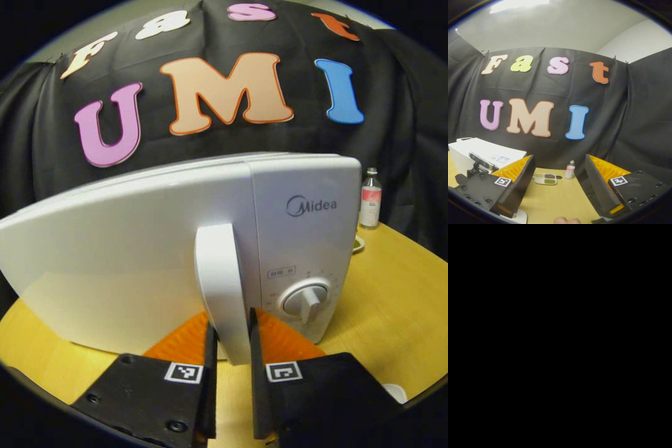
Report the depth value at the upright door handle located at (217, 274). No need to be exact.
91 mm.
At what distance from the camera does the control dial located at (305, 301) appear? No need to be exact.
127 mm.
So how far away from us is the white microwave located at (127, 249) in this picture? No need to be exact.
114 mm.
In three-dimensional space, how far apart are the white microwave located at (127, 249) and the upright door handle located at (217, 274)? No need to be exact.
63 mm.
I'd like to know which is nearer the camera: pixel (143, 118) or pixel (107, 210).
Pixel (107, 210).
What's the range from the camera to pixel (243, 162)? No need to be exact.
102 mm.
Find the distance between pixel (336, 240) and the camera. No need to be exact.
118 mm.
